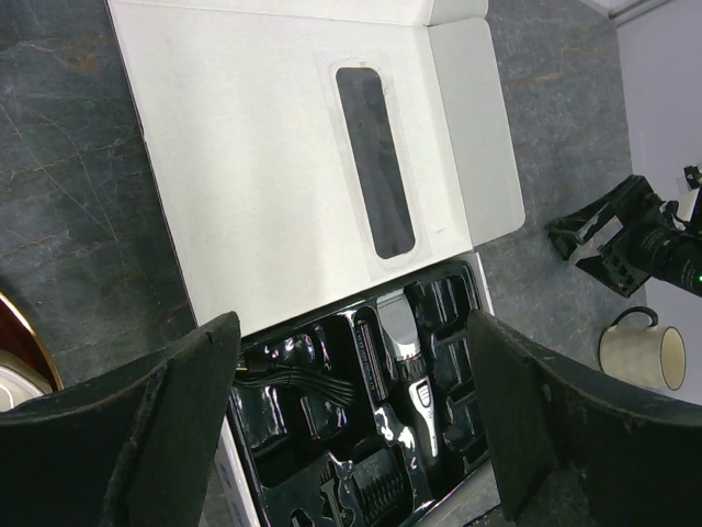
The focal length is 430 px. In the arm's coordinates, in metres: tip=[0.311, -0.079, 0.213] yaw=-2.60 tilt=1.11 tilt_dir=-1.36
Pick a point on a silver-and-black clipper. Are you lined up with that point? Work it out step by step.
Silver-and-black clipper: pixel (400, 337)
Where the gripper would land if lowered vertically: (226, 321)
Error right in the picture ≈ 0.156 m
Error up in the picture ≈ -0.014 m
Picture right, in the arm's axes = (cos(yaw), sin(yaw)) = (cos(-2.60), sin(-2.60)) = (-0.857, -0.516)
Picture up, in the arm's axes = (-sin(yaw), cos(yaw)) = (0.516, -0.857)
Move = error right × picture right + error up × picture up = 0.156 × (-0.857, -0.516) + (-0.014) × (0.516, -0.857) = (-0.141, -0.068) m
New position = tip + move = (0.311, -0.079) + (-0.141, -0.068) = (0.170, -0.147) m
Length of the move = √((-0.141)² + (-0.068)²) = 0.157 m
Lined up (within 0.02 m)? 0.157 ≥ 0.02, so no
